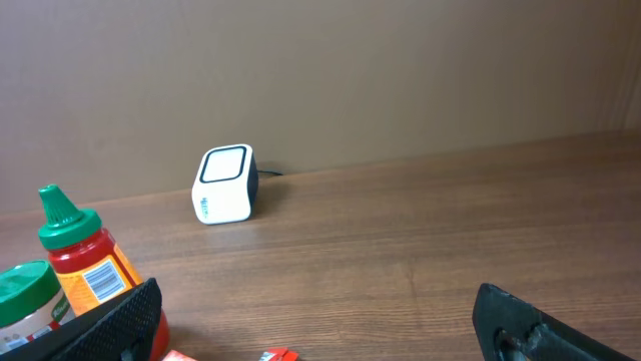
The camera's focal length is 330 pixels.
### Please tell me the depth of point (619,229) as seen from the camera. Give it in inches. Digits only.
14.2

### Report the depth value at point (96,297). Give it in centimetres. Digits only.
25.8

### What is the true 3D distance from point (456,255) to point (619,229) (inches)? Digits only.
7.3

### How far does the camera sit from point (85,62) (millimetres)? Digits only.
560

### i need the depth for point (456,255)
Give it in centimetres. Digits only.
36.7

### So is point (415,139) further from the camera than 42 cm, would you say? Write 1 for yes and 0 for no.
1

